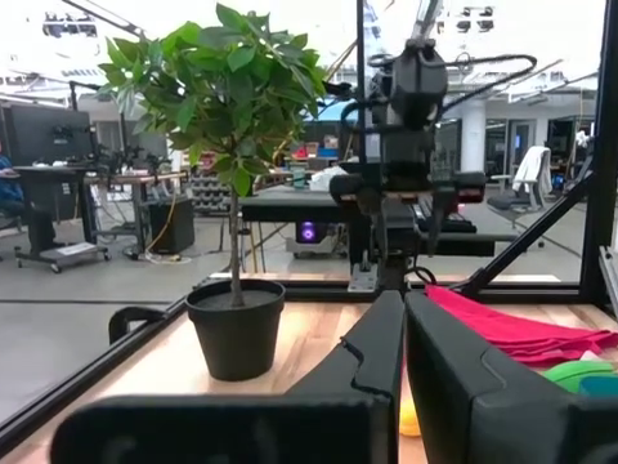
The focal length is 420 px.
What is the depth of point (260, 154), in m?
0.484
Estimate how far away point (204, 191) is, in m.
4.404
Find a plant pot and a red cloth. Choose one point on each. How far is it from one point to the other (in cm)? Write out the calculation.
Plant pot: pixel (237, 330), depth ≈ 49.2 cm
Red cloth: pixel (540, 343), depth ≈ 56.6 cm
Offset in the image plane ≈ 39.1 cm
Depth offset = 56.6 − 49.2 = 7.4 cm
Straight-line distance = √(offset in the image plane² + depth offset²) = √(39.1² + 7.4²) = 39.8 cm
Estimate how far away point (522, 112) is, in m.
4.363
